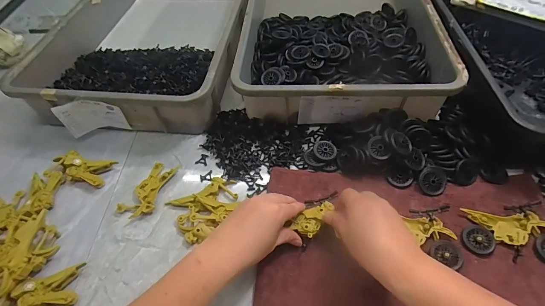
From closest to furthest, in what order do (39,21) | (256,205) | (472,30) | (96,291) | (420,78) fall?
(256,205), (96,291), (420,78), (472,30), (39,21)

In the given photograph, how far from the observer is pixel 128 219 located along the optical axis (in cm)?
45.4

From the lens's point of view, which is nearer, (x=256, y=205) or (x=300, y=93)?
(x=256, y=205)

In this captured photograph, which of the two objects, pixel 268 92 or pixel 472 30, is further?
pixel 472 30

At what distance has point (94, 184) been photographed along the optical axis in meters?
0.48

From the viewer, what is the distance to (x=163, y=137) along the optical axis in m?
0.56

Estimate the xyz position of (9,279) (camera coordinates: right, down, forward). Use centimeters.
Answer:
(-32.1, 15.4, 37.2)

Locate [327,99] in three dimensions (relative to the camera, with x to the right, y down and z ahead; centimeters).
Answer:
(8.6, -8.4, 47.8)

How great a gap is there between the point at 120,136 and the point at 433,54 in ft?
1.94

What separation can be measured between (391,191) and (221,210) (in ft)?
0.82

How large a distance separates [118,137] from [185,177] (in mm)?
172

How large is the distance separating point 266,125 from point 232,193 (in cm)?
13.7

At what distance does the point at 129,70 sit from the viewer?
62.4cm

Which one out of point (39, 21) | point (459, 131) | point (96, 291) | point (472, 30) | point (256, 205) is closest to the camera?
point (256, 205)

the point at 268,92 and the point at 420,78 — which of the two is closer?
the point at 268,92

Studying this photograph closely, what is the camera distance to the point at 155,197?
46.9 cm

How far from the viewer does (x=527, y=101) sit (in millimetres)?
545

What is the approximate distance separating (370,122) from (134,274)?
404 millimetres

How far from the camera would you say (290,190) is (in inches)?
17.89

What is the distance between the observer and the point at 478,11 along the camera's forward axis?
0.59m

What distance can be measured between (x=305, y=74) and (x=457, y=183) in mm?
317

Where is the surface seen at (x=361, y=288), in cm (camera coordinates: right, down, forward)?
(10.6, 16.2, 36.3)

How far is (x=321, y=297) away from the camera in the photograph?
1.209ft
